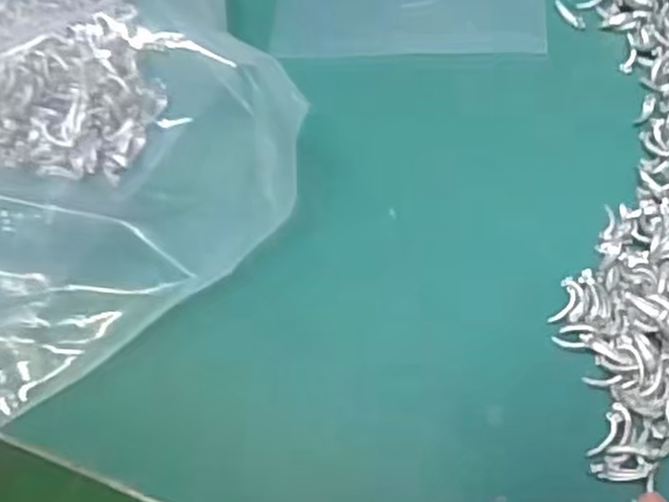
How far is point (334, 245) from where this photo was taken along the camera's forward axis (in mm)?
370

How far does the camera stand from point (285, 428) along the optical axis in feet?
1.210

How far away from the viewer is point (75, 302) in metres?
0.388

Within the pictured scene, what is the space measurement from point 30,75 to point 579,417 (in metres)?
0.317

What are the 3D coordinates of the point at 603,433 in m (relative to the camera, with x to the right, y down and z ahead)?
(0.111, 0.075, 0.312)

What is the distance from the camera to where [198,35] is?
0.432 meters

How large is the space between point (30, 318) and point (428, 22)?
24.8 centimetres

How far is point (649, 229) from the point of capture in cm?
34.0

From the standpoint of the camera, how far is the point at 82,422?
368 millimetres

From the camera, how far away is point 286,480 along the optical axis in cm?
37.0

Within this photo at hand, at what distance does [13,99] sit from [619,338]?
0.318 m

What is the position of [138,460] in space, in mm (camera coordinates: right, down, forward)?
(-83, 91, 371)

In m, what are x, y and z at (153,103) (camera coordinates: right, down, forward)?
(-0.092, -0.078, 0.428)

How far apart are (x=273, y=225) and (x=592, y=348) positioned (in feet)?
0.497

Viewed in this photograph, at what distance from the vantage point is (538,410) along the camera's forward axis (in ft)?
1.088

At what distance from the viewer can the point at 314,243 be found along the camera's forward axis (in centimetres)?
36.9

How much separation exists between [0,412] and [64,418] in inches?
1.19

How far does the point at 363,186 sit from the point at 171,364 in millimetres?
119
